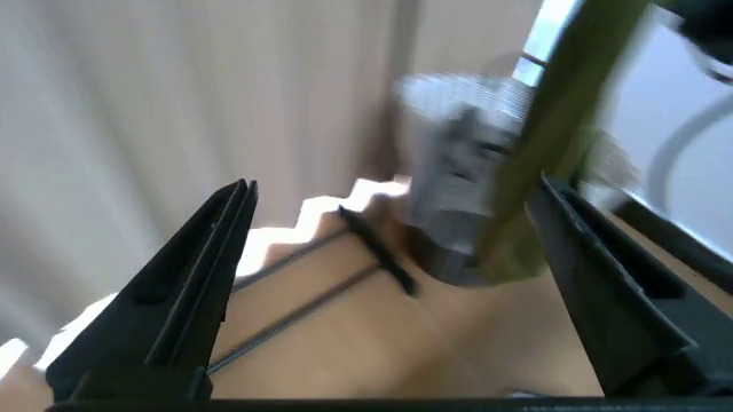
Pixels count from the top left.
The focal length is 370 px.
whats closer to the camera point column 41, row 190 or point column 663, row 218 Point column 41, row 190.
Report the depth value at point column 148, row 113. 64.8 cm.
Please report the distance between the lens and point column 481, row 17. 100.2 cm.
